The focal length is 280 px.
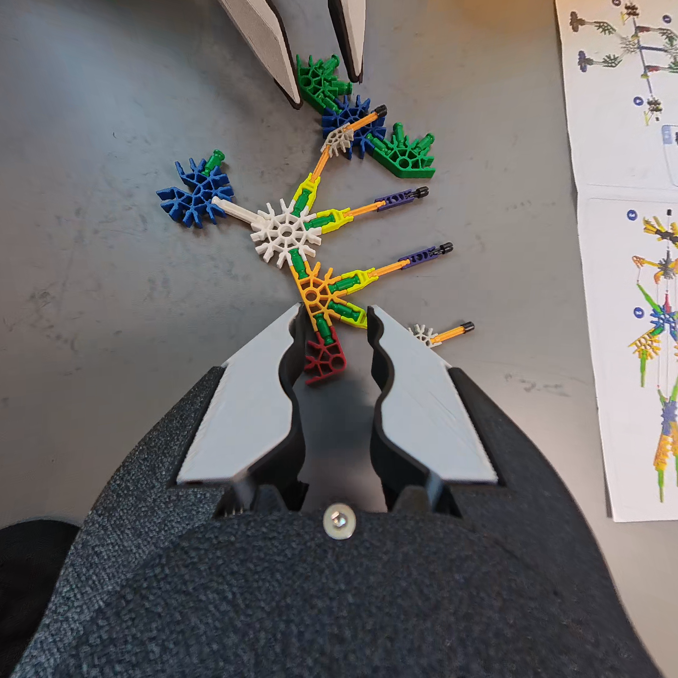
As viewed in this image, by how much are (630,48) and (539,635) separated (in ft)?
1.10

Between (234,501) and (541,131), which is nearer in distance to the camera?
(234,501)

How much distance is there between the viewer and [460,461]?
6.7cm

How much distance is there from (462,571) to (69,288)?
0.20m

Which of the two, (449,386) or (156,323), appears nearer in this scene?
(449,386)

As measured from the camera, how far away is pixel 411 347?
0.10 meters

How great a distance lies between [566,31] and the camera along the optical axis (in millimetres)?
193

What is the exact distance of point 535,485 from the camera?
0.202ft

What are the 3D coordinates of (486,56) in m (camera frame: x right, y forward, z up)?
(0.097, 0.187, 0.186)

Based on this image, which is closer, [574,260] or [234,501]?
[234,501]

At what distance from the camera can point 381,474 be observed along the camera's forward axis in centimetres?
7.7

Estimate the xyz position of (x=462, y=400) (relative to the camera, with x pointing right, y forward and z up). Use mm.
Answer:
(36, 82, -18)

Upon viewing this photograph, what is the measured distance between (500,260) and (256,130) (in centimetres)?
16.3

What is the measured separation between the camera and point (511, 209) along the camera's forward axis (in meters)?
0.17

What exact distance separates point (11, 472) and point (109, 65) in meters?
0.23

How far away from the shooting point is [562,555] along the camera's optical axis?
51mm

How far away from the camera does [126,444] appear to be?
140 mm

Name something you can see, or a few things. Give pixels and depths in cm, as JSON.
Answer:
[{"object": "folded white instruction sheet", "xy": [631, 293], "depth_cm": 17.0}]
